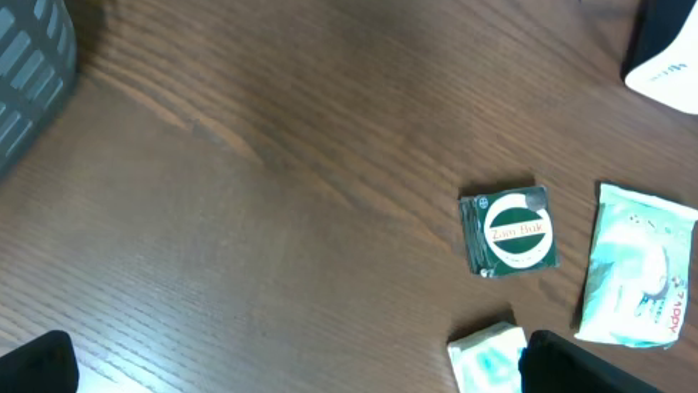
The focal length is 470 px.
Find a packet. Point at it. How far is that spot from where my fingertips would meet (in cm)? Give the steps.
Where the fingertips would meet: at (290, 358), depth ≈ 9.5 cm
Packet: at (635, 300), depth ≈ 35.3 cm
Ahead = object depth - fingertip depth = 35.3 - 9.5 = 25.8 cm
Right of the fingertips ≈ 26.3 cm
Down from the fingertips ≈ 4.8 cm
Total distance = √(ahead² + right² + down²) = √(25.8² + 26.3² + 4.8²) = 37.2 cm
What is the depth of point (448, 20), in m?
0.387
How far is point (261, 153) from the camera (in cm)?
35.2
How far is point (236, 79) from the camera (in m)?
0.355
